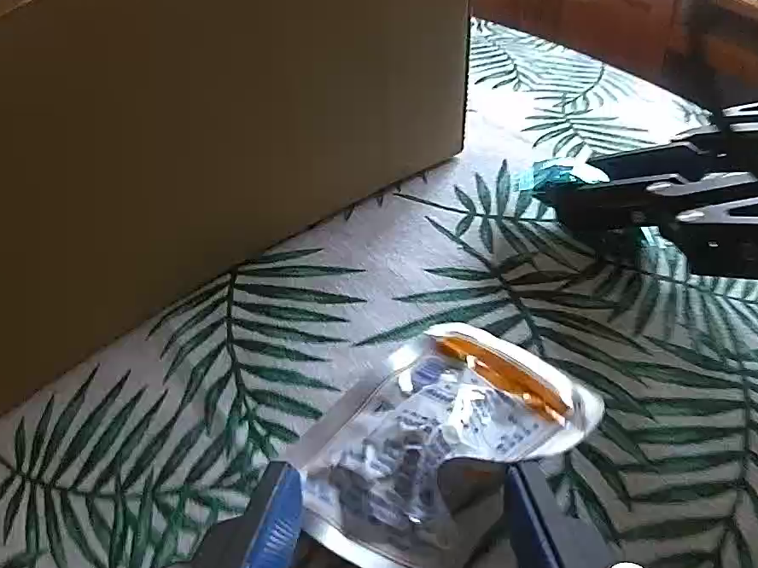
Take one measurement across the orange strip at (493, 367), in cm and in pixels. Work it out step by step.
Actual span ≈ 4.1 cm
Edge pixels: (445, 337), (569, 416)
Apparent span = √((569 - 445)² + (416 - 337)²) = 147 px
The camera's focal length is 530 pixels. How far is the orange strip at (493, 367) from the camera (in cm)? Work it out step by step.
Depth = focal length · actual span / apparent span = 530 · 4.1 / 147 = 14.8 cm
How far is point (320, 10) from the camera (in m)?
0.145
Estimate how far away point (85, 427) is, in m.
0.149
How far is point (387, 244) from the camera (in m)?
0.203
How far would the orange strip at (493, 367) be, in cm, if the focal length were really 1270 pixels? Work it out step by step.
Depth = focal length · actual span / apparent span = 1270 · 4.1 / 147 = 35.4 cm
